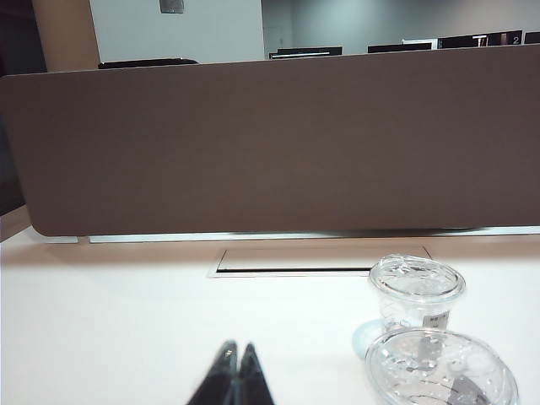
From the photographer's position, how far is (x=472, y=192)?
2.343ft

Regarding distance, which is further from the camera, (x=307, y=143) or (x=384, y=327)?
(x=307, y=143)

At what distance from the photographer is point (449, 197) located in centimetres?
72.1

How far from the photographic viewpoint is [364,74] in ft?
2.12

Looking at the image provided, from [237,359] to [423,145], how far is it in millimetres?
480

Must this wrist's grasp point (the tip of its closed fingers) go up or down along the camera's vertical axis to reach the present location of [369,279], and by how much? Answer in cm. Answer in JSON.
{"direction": "down", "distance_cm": 4.4}

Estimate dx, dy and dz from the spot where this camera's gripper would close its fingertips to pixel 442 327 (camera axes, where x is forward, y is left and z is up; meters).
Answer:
(0.304, -0.180, -0.091)

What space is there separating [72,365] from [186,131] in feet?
1.36

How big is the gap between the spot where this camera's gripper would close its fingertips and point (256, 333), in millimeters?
438

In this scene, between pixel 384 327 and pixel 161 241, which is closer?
pixel 384 327

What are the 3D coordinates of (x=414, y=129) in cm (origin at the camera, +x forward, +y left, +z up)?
(67.6, -24.2, 13.0)

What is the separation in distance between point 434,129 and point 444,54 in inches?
4.82

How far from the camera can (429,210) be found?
734 mm

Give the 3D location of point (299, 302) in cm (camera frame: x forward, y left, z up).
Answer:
(57.4, -3.3, -14.8)

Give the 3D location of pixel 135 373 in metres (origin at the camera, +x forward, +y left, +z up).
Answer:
(0.454, 0.167, -0.200)

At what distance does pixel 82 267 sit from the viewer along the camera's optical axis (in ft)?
2.41

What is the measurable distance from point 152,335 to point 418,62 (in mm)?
585

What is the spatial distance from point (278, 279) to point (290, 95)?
0.32m

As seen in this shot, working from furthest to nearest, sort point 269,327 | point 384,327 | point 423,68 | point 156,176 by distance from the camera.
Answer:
1. point 156,176
2. point 423,68
3. point 269,327
4. point 384,327

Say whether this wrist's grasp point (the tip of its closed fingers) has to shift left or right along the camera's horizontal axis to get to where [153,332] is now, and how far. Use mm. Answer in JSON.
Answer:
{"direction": "left", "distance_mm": 161}

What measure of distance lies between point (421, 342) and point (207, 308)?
0.36 metres

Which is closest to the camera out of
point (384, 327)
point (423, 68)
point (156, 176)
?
point (384, 327)

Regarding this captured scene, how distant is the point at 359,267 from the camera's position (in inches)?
26.25

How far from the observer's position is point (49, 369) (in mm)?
468

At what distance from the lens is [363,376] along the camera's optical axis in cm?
42.7

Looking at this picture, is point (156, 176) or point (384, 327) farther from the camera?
point (156, 176)

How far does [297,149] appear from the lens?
0.70 m
